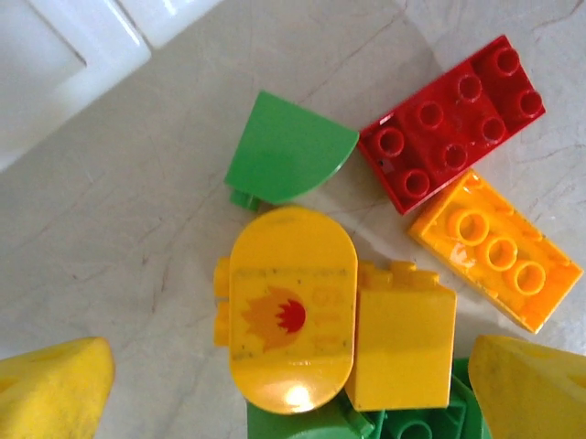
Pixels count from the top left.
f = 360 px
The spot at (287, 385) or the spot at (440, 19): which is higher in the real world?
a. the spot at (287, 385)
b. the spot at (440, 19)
a. the spot at (287, 385)
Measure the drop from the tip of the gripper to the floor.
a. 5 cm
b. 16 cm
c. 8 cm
a. 5 cm
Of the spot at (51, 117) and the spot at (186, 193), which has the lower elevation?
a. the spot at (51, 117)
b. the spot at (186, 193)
b. the spot at (186, 193)
